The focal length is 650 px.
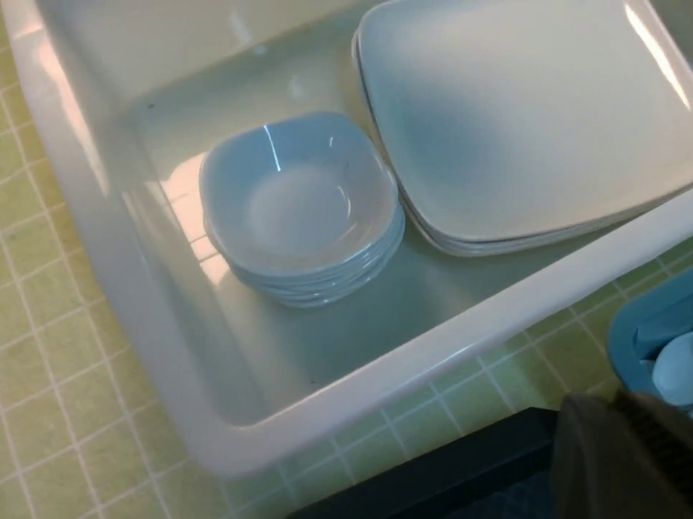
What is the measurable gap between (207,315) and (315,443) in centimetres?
17.8

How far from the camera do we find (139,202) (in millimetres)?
425

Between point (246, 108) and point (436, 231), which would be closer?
point (436, 231)

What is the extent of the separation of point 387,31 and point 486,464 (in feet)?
1.144

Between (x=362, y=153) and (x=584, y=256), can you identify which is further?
(x=362, y=153)

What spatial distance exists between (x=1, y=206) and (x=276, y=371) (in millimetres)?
279

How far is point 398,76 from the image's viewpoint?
1.754 ft

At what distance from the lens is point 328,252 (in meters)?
0.444

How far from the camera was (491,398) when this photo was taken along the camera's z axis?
0.447 meters

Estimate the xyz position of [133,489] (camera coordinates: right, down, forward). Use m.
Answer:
(-0.144, 0.156, 0.446)

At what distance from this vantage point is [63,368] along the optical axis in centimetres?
48.9

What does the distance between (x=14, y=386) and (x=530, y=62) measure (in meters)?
0.464

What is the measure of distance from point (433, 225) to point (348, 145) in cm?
8.4

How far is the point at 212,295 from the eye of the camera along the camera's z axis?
49.5cm

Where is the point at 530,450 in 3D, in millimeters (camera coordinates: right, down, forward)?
(116, 121, 410)

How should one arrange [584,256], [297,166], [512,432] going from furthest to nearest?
[297,166]
[512,432]
[584,256]

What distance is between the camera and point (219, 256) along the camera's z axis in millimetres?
512

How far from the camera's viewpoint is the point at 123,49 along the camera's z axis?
536 mm

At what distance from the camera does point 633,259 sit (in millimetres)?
334

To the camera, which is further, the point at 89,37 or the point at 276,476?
the point at 89,37

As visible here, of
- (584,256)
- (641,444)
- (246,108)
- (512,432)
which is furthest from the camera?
(246,108)

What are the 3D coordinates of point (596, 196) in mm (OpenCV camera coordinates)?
(180, -46, 468)

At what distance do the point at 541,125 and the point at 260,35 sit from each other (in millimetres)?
260
